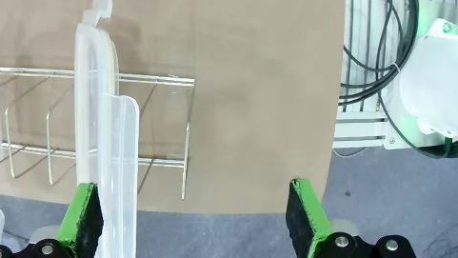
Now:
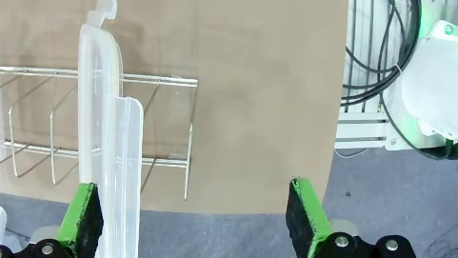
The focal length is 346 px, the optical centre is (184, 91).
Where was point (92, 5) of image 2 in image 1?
[88, 4]
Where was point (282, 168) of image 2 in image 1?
[280, 168]
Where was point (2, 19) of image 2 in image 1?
out of view
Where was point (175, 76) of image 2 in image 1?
[172, 76]
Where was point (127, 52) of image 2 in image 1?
[123, 52]
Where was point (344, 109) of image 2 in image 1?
[342, 108]
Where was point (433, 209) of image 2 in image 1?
[433, 208]
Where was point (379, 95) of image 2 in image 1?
[377, 94]
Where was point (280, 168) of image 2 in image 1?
[278, 169]
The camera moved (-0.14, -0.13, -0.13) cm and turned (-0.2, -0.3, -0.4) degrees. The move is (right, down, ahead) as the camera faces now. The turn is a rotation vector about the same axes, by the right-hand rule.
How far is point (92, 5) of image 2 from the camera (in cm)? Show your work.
Match in image 1: (88, 4)
Lens distortion: too large to triangulate
Depth: about 32.8 cm
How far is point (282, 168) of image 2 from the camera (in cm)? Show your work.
Match in image 1: (280, 168)
Lens distortion: small
With the camera's turn undone = (280, 168) rotated by (0.2, 0.3, 0.4) degrees = (281, 168)
Parallax in x = 281 - 282 = -1 px, too small to triangulate
Depth: about 36.3 cm
